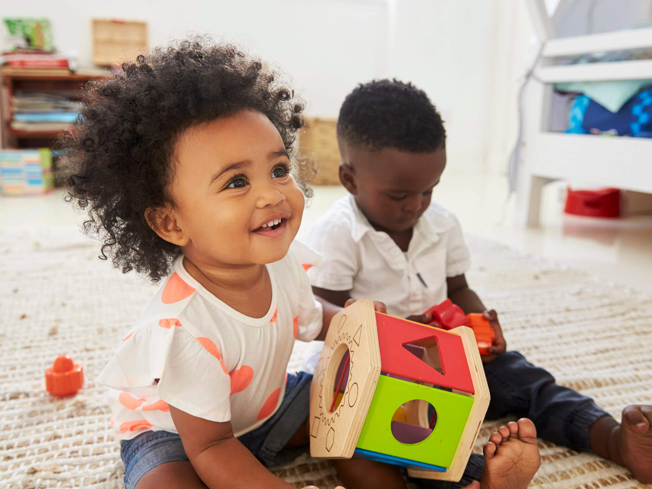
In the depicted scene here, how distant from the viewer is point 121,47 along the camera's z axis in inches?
123

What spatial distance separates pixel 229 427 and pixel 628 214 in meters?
2.33

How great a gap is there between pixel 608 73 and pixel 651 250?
1.87 feet

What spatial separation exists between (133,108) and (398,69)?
3323mm

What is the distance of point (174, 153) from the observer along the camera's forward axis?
564 millimetres

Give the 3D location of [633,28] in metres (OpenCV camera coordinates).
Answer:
(0.94, -0.65, 1.72)

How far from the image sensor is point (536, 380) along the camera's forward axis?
30.7 inches

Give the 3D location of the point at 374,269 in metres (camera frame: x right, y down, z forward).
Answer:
(0.08, 0.04, 0.89)

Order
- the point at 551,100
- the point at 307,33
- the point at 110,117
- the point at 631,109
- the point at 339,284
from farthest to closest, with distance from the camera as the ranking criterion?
the point at 307,33
the point at 551,100
the point at 631,109
the point at 339,284
the point at 110,117

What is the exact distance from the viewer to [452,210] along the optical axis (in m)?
2.49

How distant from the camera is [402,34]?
3625mm

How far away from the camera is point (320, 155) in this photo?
3.15m

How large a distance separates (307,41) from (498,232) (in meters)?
2.03

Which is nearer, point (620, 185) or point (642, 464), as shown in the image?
point (642, 464)

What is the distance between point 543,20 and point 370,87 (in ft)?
4.37

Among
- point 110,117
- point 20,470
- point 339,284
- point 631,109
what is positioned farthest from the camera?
point 631,109

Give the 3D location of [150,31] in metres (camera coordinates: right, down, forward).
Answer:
(-0.97, -1.18, 3.20)

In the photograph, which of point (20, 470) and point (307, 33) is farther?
point (307, 33)

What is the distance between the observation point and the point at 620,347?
1.04 meters

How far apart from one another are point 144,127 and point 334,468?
447 mm

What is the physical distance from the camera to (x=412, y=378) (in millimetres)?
542

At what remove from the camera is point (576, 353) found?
39.8 inches

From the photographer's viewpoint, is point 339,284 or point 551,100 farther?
point 551,100
